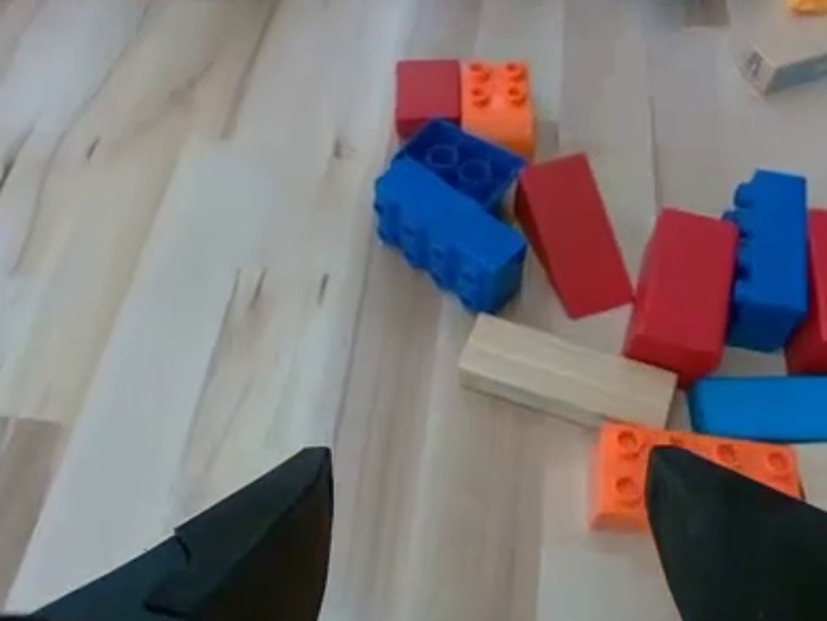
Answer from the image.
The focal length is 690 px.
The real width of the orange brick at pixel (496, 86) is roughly three centimetres.
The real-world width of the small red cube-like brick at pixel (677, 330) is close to three centimetres.
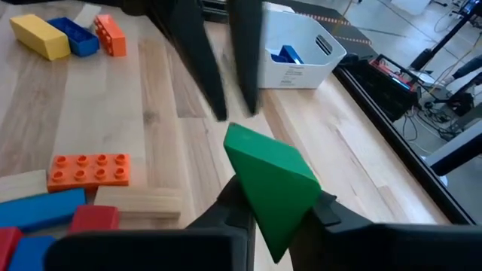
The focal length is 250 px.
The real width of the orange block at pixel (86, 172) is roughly three centimetres.
